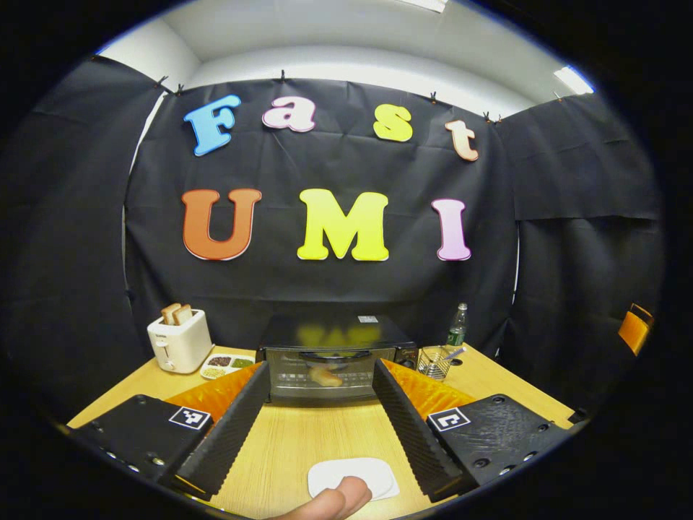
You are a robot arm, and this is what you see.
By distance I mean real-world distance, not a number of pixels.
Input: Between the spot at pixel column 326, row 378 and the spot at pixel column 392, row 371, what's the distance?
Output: 14.0 in
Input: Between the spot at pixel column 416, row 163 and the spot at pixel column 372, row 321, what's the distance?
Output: 29.4 in
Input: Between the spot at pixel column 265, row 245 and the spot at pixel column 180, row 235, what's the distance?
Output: 13.1 in
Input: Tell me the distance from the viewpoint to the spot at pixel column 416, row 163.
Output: 34.4 in
